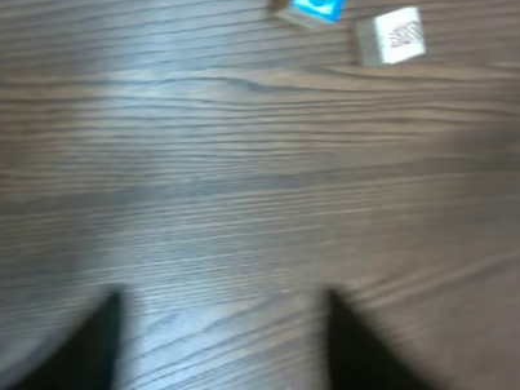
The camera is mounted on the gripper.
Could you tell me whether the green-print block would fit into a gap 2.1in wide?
Yep.
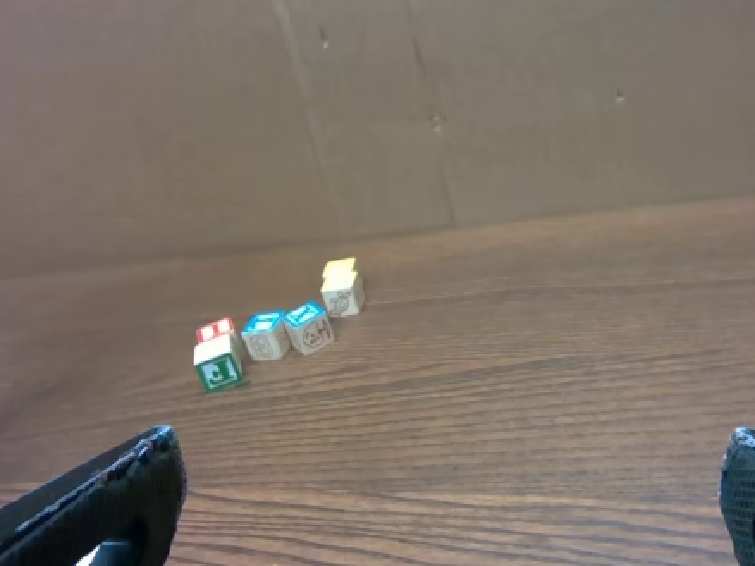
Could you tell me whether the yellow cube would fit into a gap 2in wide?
Yep.
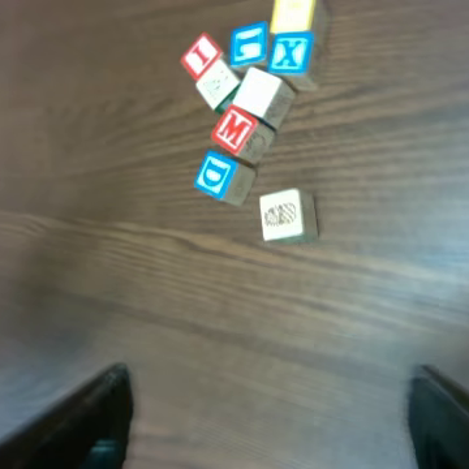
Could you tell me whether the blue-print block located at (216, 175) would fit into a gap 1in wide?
Nope.
